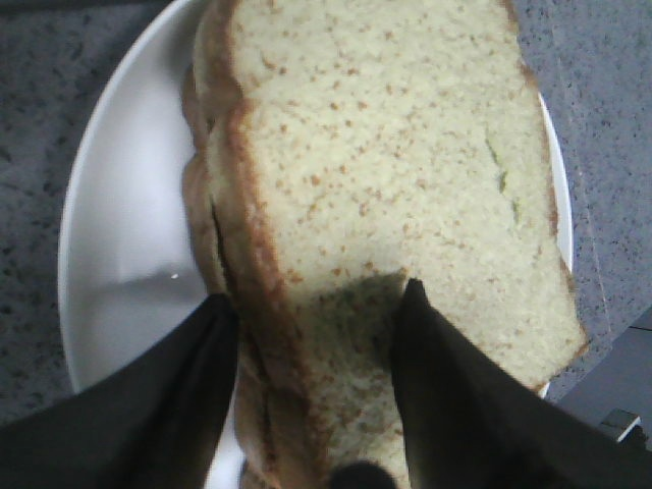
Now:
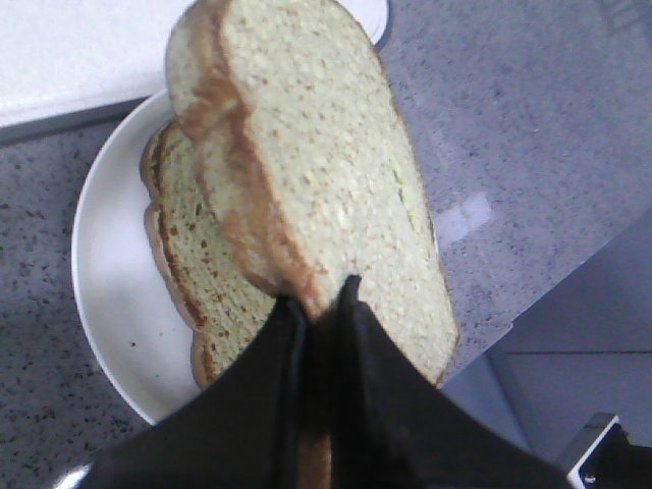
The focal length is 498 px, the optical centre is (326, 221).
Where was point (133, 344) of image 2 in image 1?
hidden
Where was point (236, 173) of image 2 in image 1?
moved
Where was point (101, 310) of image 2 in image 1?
[105, 337]
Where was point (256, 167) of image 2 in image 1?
moved
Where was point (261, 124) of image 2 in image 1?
moved
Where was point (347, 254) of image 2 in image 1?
moved
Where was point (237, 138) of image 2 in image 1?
moved
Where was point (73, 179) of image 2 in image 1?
[69, 96]
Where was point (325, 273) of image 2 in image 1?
moved
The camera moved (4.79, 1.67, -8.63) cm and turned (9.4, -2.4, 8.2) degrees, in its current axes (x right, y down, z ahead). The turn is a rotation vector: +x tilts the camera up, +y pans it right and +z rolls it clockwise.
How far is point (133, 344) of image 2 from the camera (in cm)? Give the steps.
Match in image 1: hidden, so can't triangulate
Depth ≈ 20.5 cm
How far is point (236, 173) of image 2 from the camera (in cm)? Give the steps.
Match in image 1: it moved, so can't triangulate
Depth ≈ 10.6 cm
